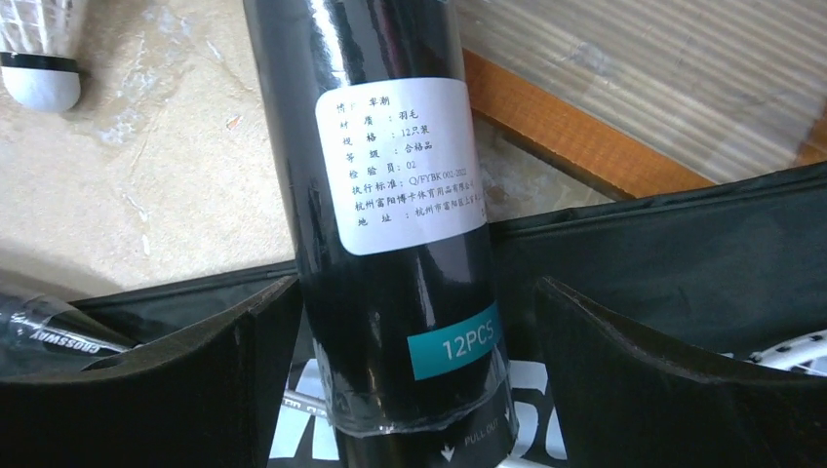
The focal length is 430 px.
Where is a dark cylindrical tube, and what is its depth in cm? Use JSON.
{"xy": [360, 58], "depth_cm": 10.9}
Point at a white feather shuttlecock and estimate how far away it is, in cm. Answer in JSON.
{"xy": [41, 23], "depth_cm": 18.0}
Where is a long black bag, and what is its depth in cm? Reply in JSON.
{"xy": [701, 260], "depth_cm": 15.1}
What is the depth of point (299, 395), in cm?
19.6
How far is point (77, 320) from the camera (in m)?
0.18
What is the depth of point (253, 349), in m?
0.10
